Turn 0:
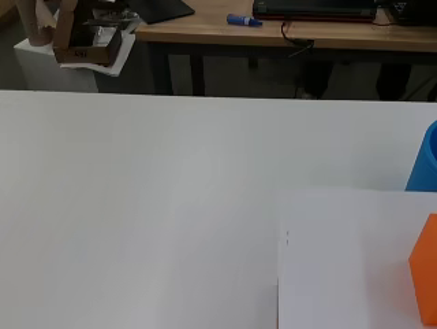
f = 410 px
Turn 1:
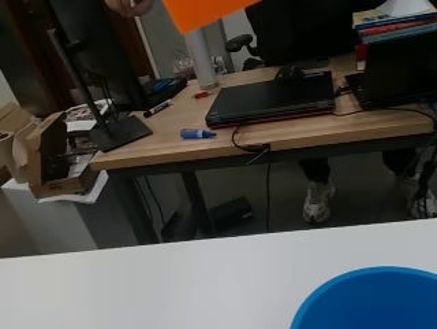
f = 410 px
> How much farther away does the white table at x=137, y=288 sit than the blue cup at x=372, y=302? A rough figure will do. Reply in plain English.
By about 19 centimetres.
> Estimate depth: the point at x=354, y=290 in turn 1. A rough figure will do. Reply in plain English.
It's 37 centimetres away.
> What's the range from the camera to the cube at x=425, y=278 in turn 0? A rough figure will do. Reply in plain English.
Depth: 27 centimetres.
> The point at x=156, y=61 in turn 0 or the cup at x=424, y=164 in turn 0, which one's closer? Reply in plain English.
Should be the cup at x=424, y=164 in turn 0.
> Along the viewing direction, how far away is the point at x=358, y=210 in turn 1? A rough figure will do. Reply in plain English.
About 200 centimetres.
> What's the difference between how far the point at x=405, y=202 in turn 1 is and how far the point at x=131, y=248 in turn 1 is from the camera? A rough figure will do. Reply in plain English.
Close to 129 centimetres.
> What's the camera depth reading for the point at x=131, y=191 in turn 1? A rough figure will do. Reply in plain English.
Maybe 129 centimetres.
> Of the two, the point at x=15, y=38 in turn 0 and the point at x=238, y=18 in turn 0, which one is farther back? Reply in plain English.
The point at x=15, y=38 in turn 0 is deeper.
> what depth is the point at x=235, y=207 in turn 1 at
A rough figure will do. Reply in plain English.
That's 208 centimetres.
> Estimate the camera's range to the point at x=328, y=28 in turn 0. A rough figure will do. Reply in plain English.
Close to 123 centimetres.
